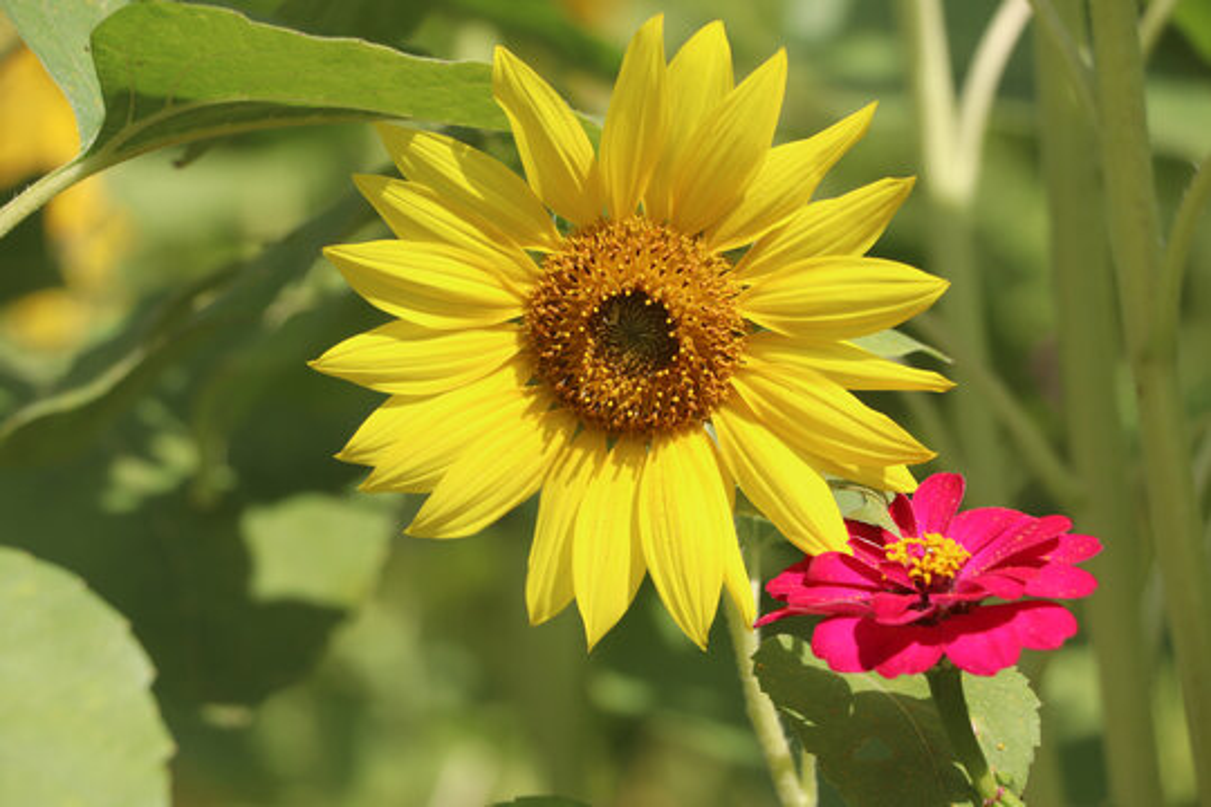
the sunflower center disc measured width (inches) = 1.8
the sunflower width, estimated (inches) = 5.1
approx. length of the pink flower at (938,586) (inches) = 2.7
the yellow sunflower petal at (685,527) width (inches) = 0.7
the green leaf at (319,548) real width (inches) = 1.6
